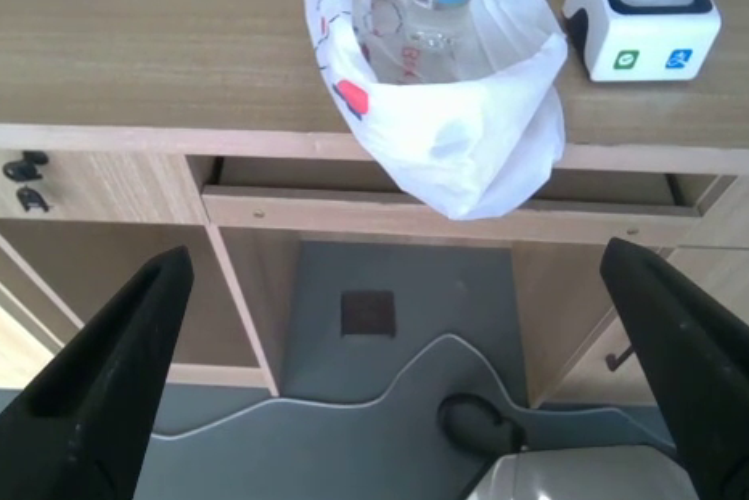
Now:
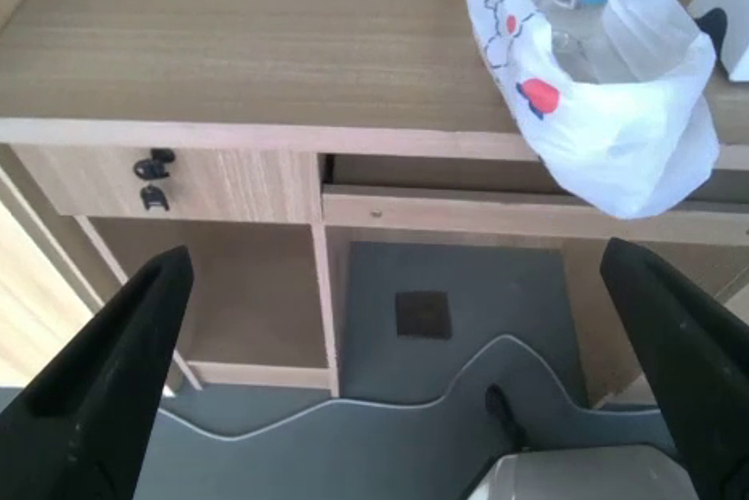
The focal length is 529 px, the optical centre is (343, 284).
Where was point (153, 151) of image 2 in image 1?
[24, 153]
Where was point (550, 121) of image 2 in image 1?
[367, 121]
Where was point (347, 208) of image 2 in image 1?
[231, 209]
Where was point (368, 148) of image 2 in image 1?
[227, 149]
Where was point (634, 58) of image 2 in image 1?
[499, 58]
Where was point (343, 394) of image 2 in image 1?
[282, 393]
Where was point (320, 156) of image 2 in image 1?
[191, 158]
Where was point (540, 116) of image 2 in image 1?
[359, 117]
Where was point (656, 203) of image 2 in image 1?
[496, 203]
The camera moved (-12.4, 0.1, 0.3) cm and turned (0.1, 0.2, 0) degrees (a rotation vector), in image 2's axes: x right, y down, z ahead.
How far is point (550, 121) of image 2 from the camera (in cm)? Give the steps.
In image 1: (367, 121)
Lens distortion: small
Without the rotation = (367, 121) rotated by (-0.1, -0.2, 0) degrees = (365, 122)
Disparity in x = 365 - 550 = -185 px
Pixels from centre = 365 - 343 = 22 px
Depth = (focal length · move right - pixels from centre · move ahead) / disparity = (529 · (-12.4) - 22 · 0.3) / (-185) = (-6559.6 - 6.6) / (-185) = -6566.2 / (-185) = 35.5 cm
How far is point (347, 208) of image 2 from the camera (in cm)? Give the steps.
In image 1: (231, 209)
Lens distortion: small
Without the rotation = (231, 209) rotated by (-0.1, -0.2, 0) degrees = (229, 210)
Disparity in x = 229 - 347 = -118 px
Pixels from centre = 229 - 343 = -114 px
Depth = (focal length · move right - pixels from centre · move ahead) / disparity = (529 · (-12.4) - (-114) · 0.3) / (-118) = (-6559.6 - (-34.2)) / (-118) = -6525.4 / (-118) = 55.3 cm
